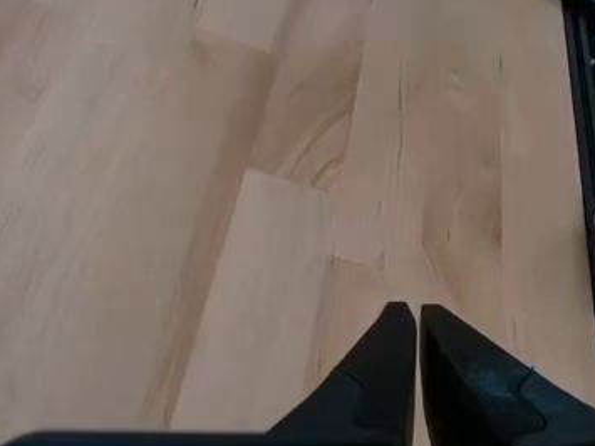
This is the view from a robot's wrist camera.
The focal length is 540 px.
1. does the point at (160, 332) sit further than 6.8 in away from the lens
Yes.
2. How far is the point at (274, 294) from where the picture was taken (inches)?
9.6 in.
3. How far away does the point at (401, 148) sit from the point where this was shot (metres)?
0.302 m.
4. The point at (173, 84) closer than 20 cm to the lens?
No.
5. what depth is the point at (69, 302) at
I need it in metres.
0.225 m.
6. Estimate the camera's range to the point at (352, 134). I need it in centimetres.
29.8 cm.
